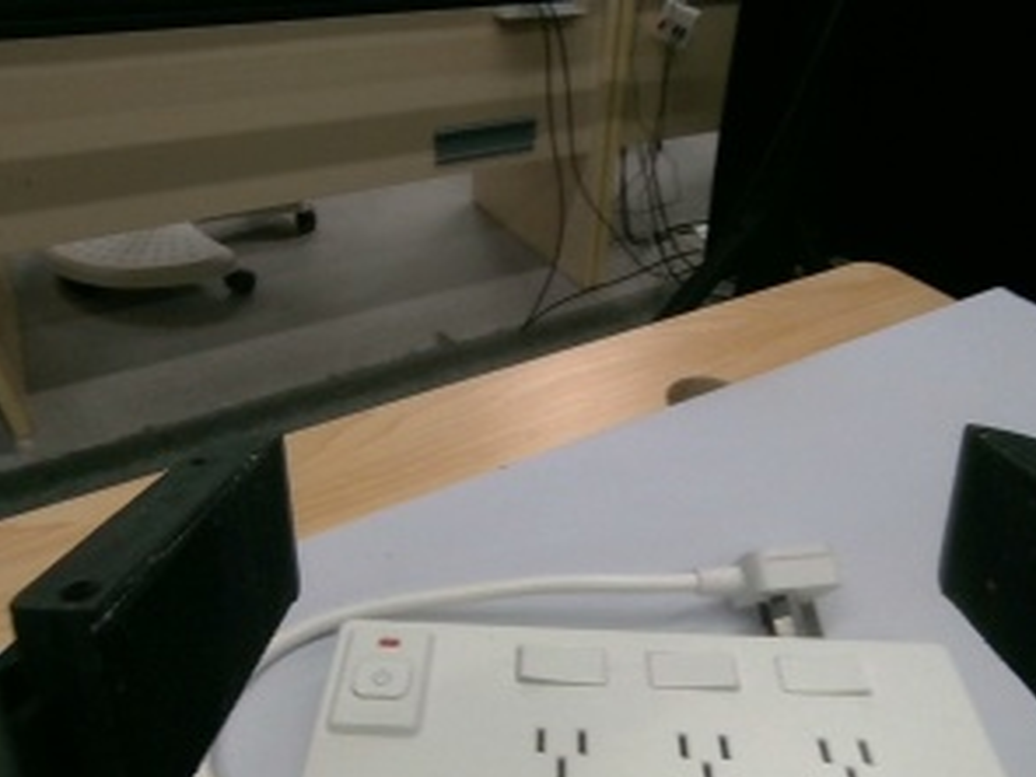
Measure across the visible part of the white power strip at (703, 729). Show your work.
Real size ≈ 20.9 cm
Endpoints: (316, 729), (981, 729)
Size in the image = 981 - 316 = 665 px
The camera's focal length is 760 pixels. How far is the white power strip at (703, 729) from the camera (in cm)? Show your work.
Distance = focal length × real size / size in the image = 760 × 20.9 / 665 = 23.9 cm
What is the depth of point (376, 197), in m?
2.177
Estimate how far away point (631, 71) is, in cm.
149.3
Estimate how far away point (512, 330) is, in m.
1.650
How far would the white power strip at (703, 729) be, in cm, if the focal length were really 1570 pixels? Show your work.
Distance = focal length × real size / size in the image = 1570 × 20.9 / 665 = 49.3 cm
